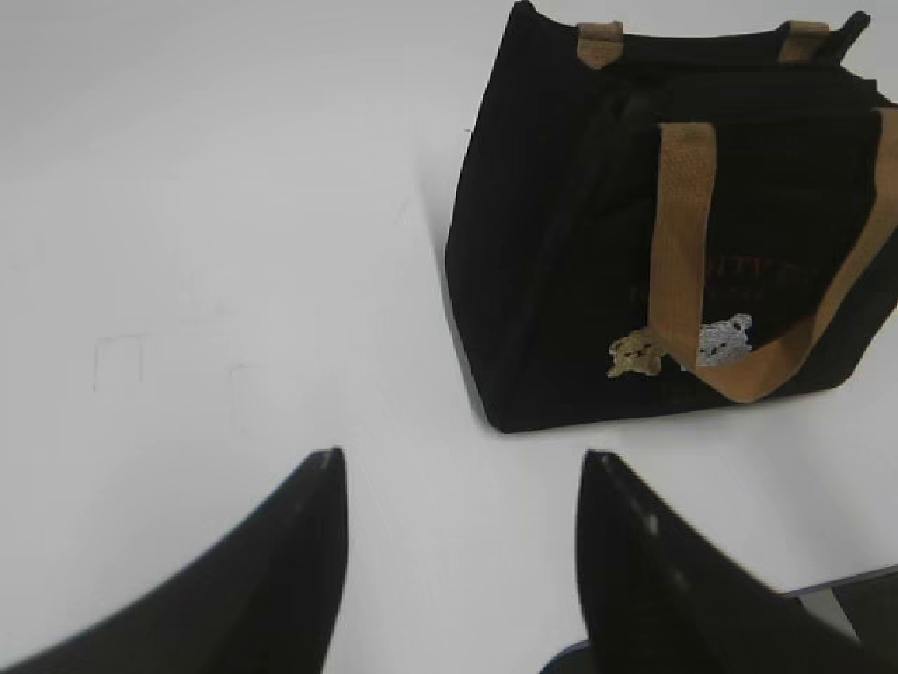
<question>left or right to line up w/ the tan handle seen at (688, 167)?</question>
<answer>right</answer>
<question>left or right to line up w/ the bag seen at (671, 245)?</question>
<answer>right</answer>
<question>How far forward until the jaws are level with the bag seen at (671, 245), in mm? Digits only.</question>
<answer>207</answer>
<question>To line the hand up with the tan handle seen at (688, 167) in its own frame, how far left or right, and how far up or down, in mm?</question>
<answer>right 97, up 29</answer>
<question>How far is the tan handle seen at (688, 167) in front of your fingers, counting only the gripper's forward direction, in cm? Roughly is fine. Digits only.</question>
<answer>20</answer>
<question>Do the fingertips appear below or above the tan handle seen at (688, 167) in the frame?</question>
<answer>below</answer>
